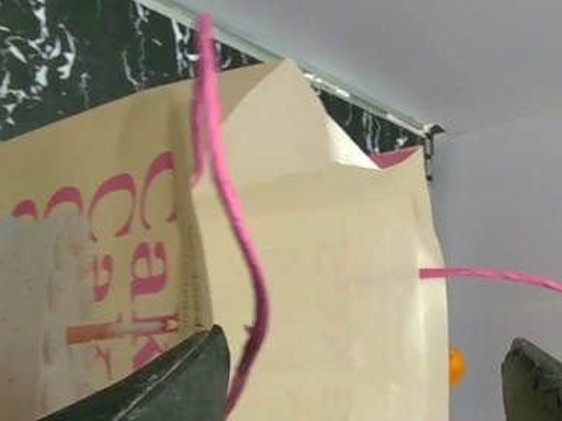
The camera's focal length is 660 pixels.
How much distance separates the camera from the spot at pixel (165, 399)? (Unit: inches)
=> roughly 4.3 inches
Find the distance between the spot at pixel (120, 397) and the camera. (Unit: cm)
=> roughly 10.5 centimeters
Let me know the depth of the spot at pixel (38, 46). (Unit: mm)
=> roughly 482 millimeters
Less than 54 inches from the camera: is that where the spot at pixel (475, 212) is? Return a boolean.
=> true
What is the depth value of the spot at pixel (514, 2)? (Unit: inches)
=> roughly 23.1 inches
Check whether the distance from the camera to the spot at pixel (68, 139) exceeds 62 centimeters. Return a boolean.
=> false
